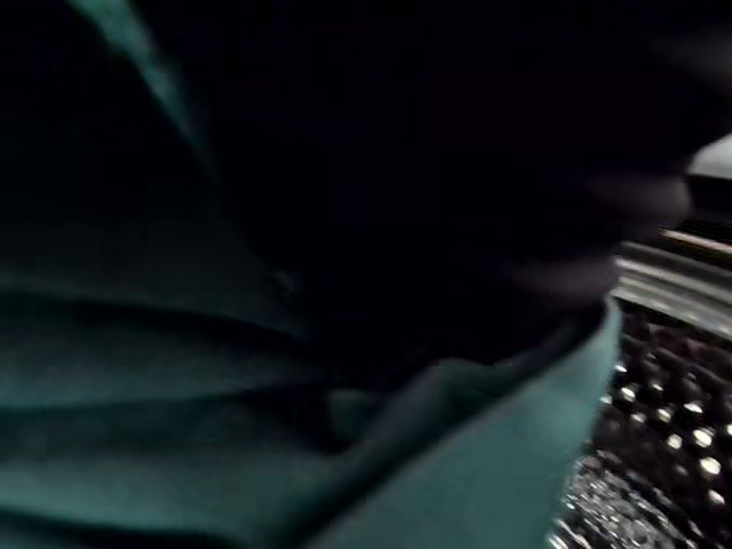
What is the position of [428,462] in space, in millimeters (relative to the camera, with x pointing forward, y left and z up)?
(61, -9, -31)

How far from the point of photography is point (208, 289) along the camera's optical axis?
6.9cm

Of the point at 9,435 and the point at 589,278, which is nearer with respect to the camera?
the point at 9,435

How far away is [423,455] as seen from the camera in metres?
0.062

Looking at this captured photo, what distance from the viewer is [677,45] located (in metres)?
0.043

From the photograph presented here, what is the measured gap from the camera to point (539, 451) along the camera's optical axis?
2.90 inches

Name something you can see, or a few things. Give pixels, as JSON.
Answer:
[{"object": "teal cloth", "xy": [230, 388]}]

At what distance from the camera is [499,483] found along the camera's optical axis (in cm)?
6.8

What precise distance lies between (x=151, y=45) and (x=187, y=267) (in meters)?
0.052

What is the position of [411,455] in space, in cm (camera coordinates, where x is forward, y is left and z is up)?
(6.2, -0.6, -3.1)

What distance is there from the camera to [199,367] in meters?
0.063

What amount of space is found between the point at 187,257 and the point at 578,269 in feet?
0.264

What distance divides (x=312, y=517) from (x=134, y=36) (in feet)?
0.350

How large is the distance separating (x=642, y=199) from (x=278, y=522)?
82 mm

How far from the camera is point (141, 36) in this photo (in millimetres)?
78

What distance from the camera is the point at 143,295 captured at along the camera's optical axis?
0.065 meters

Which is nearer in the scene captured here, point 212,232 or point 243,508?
point 243,508
